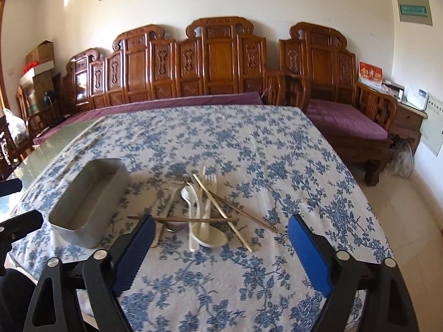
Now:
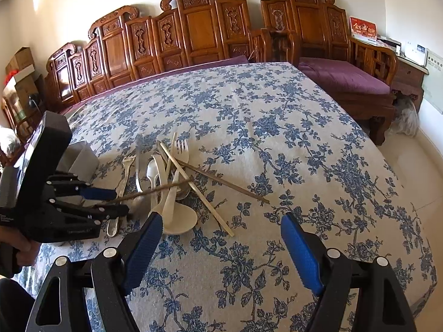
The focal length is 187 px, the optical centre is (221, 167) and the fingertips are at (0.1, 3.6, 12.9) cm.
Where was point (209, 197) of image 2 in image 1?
[234, 222]
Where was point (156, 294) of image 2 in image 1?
[192, 291]
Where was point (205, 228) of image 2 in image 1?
[231, 245]
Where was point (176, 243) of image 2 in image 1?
[209, 253]
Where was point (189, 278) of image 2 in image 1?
[219, 279]
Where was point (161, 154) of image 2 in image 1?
[194, 183]
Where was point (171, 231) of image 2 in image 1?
[206, 245]
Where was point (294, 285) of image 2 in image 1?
[293, 286]
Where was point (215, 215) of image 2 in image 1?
[239, 235]
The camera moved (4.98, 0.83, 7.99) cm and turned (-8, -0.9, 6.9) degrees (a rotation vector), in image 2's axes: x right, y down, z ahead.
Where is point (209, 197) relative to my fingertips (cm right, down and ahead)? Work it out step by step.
Same point in image 1: (234, 222)
Lens distortion: small
Without the rotation = (234, 222) rotated by (8, 0.9, -6.9) degrees = (241, 193)
Parallax in x = 241 - 209 = 32 px
Pixels from centre = 241 - 221 = 20 px
Depth = (focal length * move right - pixels from centre * move ahead) / parallax = (187 * 4.98 - 20 * 7.99) / 32 = (931.26 - 159.8) / 32 = 771.46 / 32 = 24.1 cm
Right of the camera = (x - centre x) * depth / focal length = (209 - 221) * 24.1 / 187 = -1.5 cm
Down from the camera = (y - centre y) * depth / focal length = (197 - 167) * 24.1 / 187 = 3.9 cm
Offset = (right, down, depth) - fingertips = (-1.5, 3.9, 24.1) - (0.1, 3.6, 12.9) = (-1.6, 0.3, 11.2) cm
Between the fingers? no
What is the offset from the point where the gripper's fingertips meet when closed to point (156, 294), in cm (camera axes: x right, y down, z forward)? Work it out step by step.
Same point in image 1: (192, 291)
Lens distortion: too large to triangulate
Depth by eye ~ 15.1 cm
Right of the camera ~ -6.7 cm
Down from the camera ~ 13.0 cm
Offset = (right, down, depth) - fingertips = (-6.7, 13.0, 15.1) - (0.1, 3.6, 12.9) = (-6.8, 9.4, 2.2) cm
Between the fingers? no
